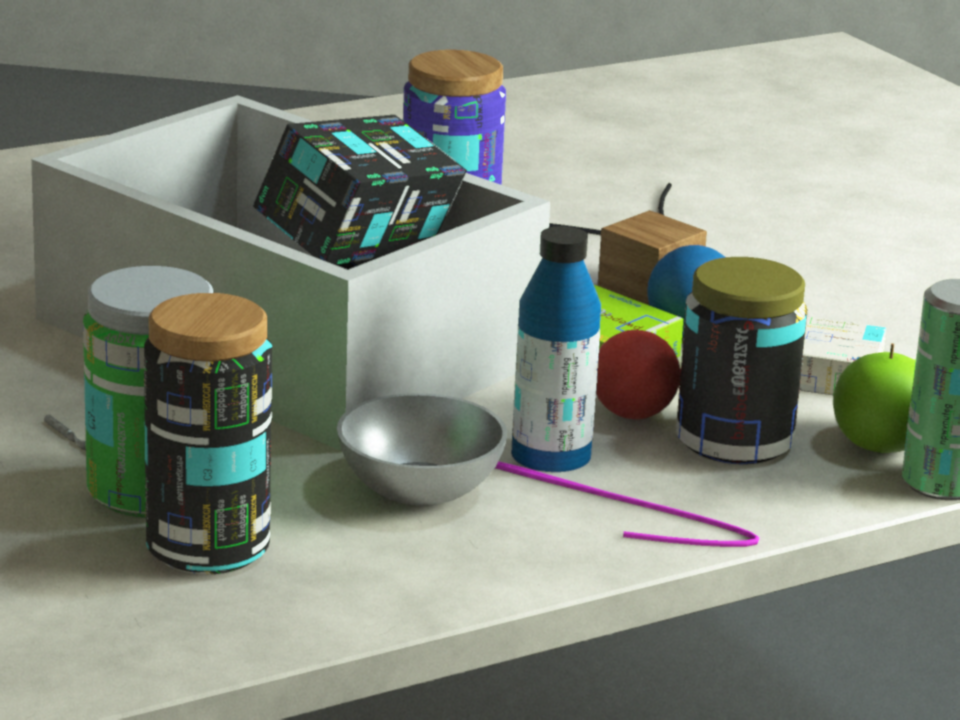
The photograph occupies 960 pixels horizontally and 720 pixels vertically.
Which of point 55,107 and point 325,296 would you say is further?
point 55,107

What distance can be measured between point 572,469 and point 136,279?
30.7cm

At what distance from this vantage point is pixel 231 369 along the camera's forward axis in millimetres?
1487

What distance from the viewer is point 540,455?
1.679m

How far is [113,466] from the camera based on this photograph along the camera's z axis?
1589mm

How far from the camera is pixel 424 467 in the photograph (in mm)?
1590

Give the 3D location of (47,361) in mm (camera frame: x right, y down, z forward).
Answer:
(-296, 1, 1803)

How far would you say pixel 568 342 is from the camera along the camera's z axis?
164.6 centimetres

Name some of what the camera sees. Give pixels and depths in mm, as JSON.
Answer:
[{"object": "bowl", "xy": [421, 443], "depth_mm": 1683}, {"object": "box", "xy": [358, 187], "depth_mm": 1712}]

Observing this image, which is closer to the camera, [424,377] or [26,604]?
[26,604]

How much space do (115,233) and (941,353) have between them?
560 millimetres

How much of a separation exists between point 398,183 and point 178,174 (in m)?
0.242

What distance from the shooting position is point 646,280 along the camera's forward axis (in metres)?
1.908

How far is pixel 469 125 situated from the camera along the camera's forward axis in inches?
75.85

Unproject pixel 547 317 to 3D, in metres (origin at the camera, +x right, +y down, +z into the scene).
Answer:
(0.042, -0.026, 1.640)

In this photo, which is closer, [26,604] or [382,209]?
[26,604]

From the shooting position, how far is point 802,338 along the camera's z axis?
168.6cm

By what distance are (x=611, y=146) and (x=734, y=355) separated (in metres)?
0.610
